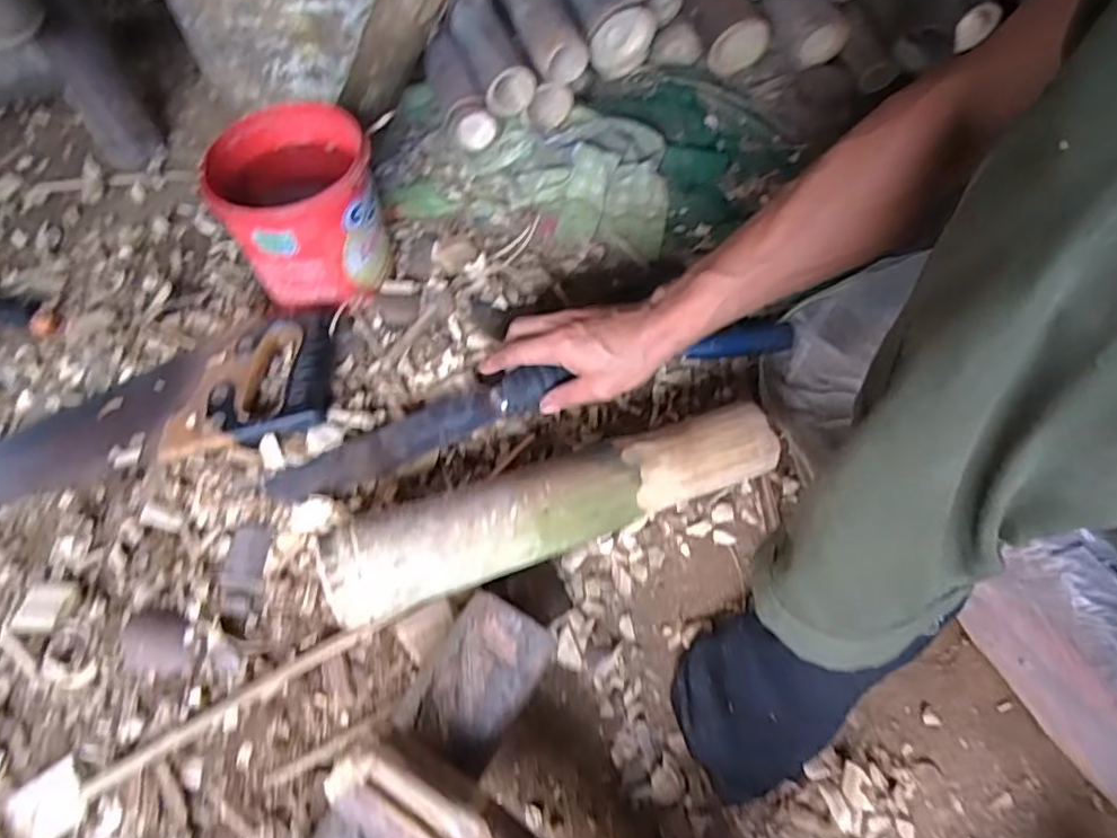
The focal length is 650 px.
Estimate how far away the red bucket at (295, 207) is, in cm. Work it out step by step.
Edges: (295, 102), (295, 312)
Actual size ~ 20.0 cm
Size in pixels = 312 - 102 = 210 px
Distance from the camera = focal length * actual size / size in pixels = 650 * 20.0 / 210 = 61.9 cm
